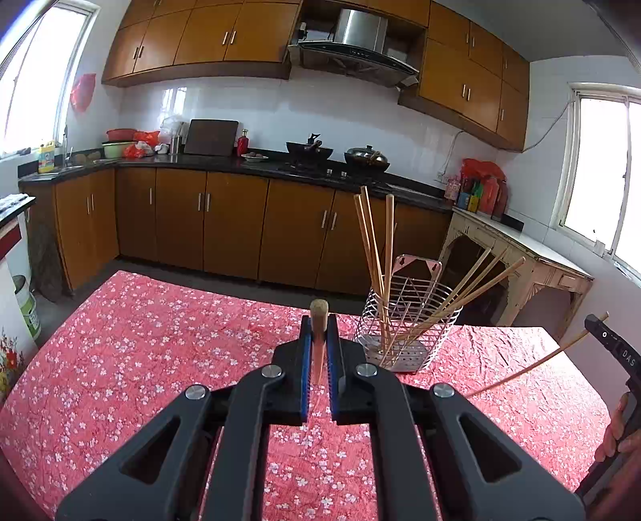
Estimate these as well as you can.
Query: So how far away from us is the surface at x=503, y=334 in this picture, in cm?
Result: 48.8 cm from the camera.
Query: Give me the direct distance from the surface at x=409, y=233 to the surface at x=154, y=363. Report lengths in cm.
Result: approx 147.2 cm
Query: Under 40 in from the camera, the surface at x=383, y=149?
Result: no
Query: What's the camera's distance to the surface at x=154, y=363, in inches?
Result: Close to 10.2 in.
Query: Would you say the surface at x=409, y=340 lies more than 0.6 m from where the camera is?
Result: no
